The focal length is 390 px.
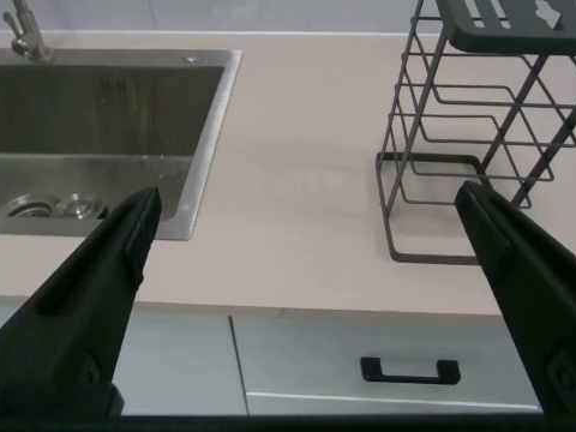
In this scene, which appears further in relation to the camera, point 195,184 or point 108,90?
point 108,90

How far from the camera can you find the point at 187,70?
61.4 cm

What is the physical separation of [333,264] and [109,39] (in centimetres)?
62.0

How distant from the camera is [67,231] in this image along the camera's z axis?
363mm

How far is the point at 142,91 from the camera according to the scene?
0.639m

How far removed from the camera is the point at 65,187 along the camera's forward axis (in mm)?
659

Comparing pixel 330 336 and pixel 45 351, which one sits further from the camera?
pixel 330 336

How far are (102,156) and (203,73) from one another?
0.251m

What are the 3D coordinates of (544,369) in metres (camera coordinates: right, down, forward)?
(0.057, 0.034, 0.087)

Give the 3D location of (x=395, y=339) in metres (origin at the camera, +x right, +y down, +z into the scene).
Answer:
(0.094, 0.108, 0.343)

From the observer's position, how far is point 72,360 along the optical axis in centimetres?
7.0

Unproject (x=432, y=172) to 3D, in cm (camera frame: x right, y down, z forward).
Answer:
(15.4, -4.7, 42.1)

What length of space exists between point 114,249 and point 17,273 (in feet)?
0.987

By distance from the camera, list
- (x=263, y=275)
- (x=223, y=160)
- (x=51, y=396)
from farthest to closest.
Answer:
(x=223, y=160) > (x=263, y=275) > (x=51, y=396)

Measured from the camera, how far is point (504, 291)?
103mm

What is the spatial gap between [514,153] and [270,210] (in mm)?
292

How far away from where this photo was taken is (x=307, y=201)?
0.389 m

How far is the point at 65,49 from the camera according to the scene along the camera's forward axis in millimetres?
657

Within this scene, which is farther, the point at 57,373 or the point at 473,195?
the point at 473,195

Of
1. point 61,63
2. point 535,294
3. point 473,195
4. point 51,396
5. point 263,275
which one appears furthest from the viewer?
point 61,63

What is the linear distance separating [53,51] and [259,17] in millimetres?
356

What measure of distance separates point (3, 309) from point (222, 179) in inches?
8.92

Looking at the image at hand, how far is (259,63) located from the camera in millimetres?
620
